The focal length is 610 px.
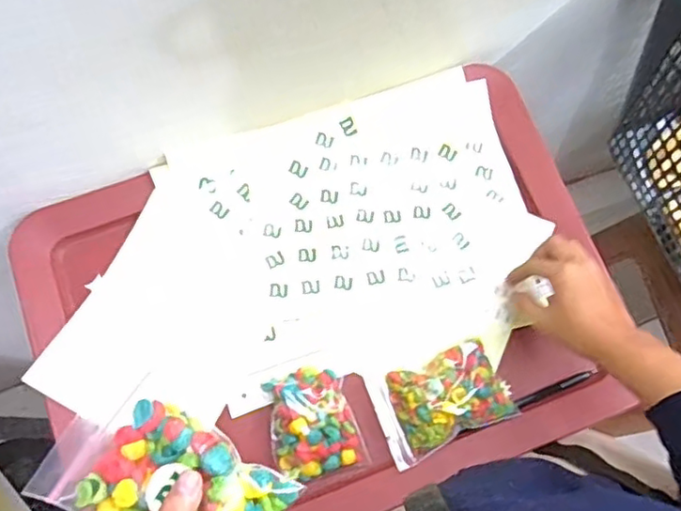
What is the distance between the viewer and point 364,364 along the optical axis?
22.03 inches

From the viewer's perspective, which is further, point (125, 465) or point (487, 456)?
point (487, 456)

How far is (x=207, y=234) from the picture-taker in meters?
0.606

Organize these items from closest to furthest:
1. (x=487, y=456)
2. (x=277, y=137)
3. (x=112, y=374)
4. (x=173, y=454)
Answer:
(x=173, y=454)
(x=487, y=456)
(x=112, y=374)
(x=277, y=137)

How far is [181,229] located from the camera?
2.001 feet

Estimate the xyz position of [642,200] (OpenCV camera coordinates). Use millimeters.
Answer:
(392, -71, 782)

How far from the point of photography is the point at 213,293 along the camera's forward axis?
58.7 cm

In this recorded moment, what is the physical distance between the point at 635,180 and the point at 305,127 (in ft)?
1.459

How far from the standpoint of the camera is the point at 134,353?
1.854 feet

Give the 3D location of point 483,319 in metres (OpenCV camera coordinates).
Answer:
(0.134, 0.060, 0.572)

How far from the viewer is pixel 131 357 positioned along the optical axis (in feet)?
1.848

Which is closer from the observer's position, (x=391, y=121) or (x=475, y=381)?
(x=475, y=381)

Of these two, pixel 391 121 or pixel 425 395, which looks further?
pixel 391 121

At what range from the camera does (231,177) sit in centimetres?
60.9

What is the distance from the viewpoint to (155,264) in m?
0.601

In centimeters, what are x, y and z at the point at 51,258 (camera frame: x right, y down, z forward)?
(-27.5, 0.3, 59.7)

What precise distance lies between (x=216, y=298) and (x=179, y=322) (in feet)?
0.131

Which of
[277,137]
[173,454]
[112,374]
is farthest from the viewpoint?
[277,137]

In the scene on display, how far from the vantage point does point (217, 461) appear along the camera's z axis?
330mm

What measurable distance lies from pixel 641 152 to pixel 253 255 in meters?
0.483

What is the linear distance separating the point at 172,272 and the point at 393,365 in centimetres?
22.9

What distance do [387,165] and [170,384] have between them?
0.292 m

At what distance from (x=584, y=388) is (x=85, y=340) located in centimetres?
45.1
